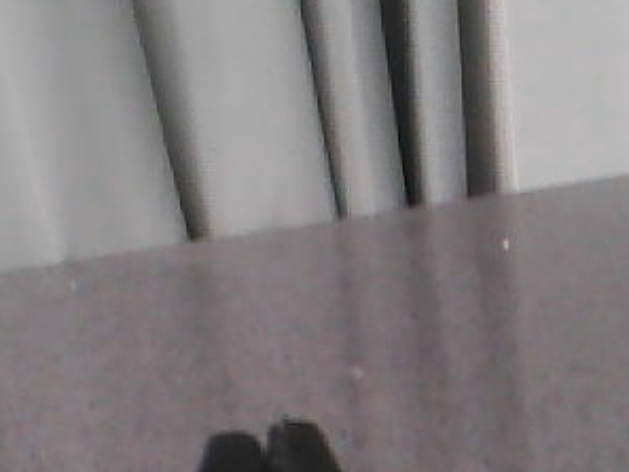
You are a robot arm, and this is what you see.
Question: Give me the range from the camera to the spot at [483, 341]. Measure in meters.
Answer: 0.511 m

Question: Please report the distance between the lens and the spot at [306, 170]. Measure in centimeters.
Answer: 74.7 cm

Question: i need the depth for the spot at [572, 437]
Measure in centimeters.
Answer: 41.1 cm

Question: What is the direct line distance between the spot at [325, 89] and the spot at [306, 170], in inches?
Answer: 2.3 in

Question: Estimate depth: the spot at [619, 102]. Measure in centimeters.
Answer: 77.0 cm

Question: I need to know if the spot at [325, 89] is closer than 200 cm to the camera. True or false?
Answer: True

